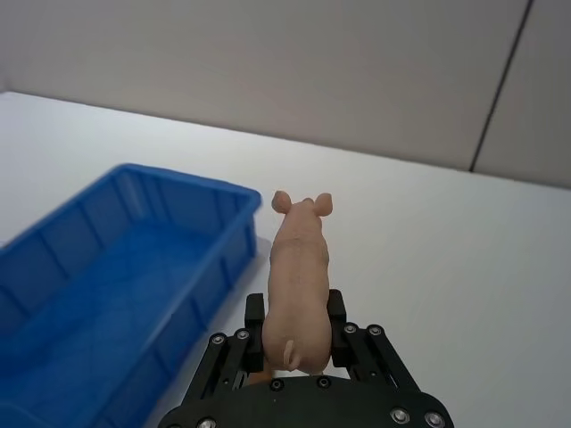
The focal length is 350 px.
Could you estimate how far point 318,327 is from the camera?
0.477 feet

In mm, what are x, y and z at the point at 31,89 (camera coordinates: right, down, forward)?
(-556, -276, 769)

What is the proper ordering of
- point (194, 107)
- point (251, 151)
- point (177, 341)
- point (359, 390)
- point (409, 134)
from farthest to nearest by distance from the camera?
point (194, 107)
point (251, 151)
point (409, 134)
point (177, 341)
point (359, 390)

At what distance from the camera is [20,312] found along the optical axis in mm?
310

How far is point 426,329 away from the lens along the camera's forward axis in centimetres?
30.2

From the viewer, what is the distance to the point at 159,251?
1.262 ft

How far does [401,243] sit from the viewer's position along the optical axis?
0.38 metres

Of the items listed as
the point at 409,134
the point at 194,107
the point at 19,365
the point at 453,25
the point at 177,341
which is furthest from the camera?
the point at 194,107

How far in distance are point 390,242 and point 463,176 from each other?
0.18 metres

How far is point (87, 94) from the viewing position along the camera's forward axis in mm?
710

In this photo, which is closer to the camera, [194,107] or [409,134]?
[409,134]

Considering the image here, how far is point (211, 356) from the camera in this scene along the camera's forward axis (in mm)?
136

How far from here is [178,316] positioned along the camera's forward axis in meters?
0.26

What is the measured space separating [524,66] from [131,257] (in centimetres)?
48.8

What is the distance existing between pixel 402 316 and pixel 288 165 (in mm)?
280

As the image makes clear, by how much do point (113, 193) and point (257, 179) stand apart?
0.19m

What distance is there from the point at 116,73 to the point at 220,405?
69.3cm

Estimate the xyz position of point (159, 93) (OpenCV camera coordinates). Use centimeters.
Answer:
(-22.5, -22.1, 63.6)

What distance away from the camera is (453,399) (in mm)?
255

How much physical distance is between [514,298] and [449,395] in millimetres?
125

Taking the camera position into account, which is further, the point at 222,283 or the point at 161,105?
the point at 161,105

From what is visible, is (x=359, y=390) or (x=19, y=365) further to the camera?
(x=19, y=365)

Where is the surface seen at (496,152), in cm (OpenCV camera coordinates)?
(28.4, -8.3, 46.4)
